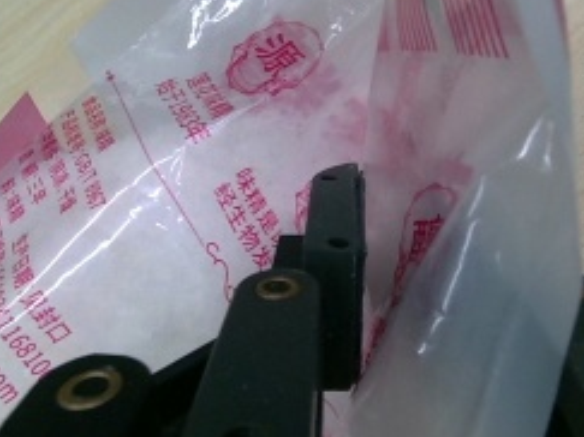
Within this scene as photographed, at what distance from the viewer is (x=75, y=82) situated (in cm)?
16.4

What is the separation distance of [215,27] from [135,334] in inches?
3.33

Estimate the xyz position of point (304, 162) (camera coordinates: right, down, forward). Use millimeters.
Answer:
(3, -13, 124)

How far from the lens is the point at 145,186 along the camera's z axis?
0.139 meters

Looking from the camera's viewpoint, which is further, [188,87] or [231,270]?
[188,87]

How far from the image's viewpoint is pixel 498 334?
0.059 meters

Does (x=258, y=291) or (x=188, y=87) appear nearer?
(x=258, y=291)

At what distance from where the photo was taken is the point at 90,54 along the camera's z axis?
157 millimetres

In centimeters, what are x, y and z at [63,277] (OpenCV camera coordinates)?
(-5.6, 1.5, 13.8)

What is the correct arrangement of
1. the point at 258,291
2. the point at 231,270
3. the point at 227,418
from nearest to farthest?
1. the point at 227,418
2. the point at 258,291
3. the point at 231,270

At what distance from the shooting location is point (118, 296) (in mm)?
126

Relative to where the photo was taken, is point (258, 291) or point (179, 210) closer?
point (258, 291)

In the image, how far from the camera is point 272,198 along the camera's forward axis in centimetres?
12.2

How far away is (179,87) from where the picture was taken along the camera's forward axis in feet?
0.479

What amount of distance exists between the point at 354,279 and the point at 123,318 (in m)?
0.063

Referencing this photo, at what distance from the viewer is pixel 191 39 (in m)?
0.149

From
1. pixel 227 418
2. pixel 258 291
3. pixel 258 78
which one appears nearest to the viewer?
pixel 227 418

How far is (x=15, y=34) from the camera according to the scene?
180 mm

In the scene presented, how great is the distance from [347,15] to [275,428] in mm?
119

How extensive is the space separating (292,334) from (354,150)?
0.065 meters

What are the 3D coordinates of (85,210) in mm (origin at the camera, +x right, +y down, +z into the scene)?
(-53, -2, 142)

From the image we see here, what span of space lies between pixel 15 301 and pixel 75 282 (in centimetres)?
1.6

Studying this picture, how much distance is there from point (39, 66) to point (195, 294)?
0.099m
